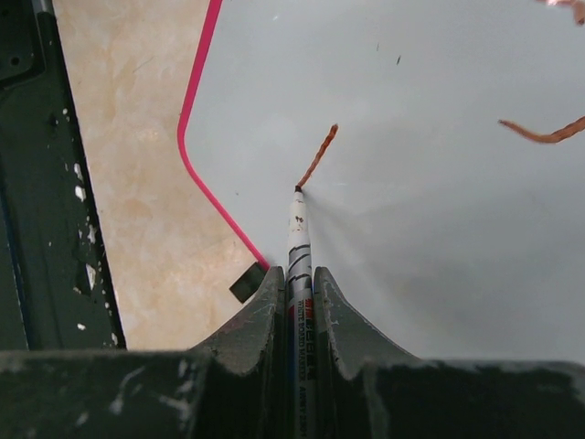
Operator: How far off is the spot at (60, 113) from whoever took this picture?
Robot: 30.3 cm.
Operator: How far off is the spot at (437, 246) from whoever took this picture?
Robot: 14.9 cm.
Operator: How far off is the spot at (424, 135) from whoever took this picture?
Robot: 13.2 cm.
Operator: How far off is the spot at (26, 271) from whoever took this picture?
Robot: 29.5 cm.
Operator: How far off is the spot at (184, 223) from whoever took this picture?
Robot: 28.1 cm.
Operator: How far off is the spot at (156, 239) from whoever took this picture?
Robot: 28.4 cm.
